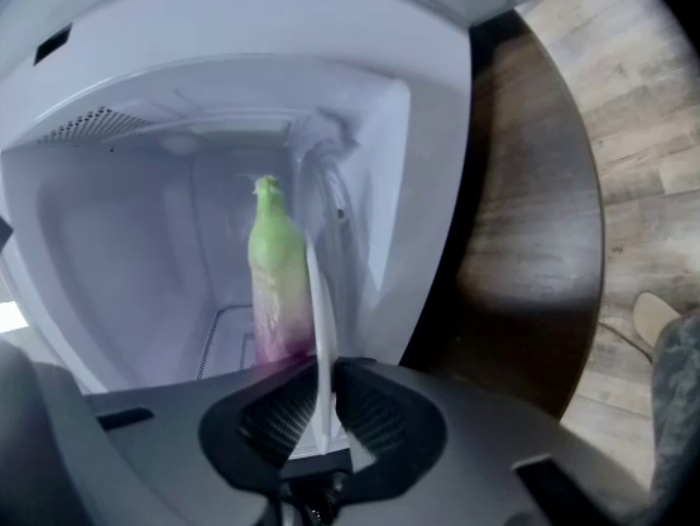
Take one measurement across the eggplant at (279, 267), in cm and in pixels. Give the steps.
Real size ≈ 3.1 cm
Edge pixels: (250, 270), (306, 265)
Size in the image = √((306 - 250)² + (270 - 265)²) = 56 px
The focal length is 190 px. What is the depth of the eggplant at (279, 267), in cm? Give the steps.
Distance = focal length · real size / size in the image = 190 · 3.1 / 56 = 10.5 cm
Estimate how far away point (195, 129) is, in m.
0.096
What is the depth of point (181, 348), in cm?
20.0
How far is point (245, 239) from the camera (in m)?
0.317
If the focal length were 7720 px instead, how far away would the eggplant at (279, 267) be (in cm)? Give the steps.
Distance = focal length · real size / size in the image = 7720 · 3.1 / 56 = 427.4 cm
